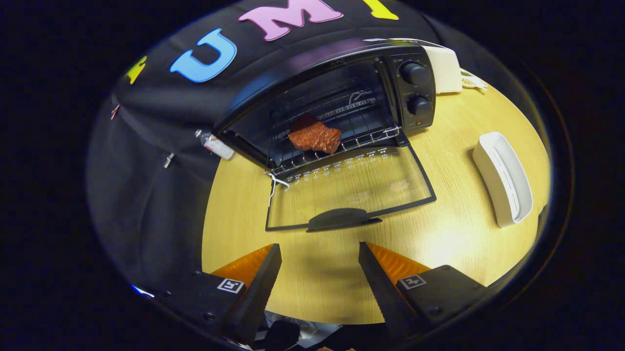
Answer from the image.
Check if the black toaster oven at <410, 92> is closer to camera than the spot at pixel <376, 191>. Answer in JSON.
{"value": true}
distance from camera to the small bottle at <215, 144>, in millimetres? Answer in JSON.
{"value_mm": 456}
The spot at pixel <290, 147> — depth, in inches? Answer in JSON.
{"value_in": 12.9}
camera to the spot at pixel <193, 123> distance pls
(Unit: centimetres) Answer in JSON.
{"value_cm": 59.1}
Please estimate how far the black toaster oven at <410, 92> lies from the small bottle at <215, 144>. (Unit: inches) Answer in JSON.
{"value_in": 22.2}
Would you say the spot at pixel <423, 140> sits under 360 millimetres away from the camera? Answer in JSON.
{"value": true}
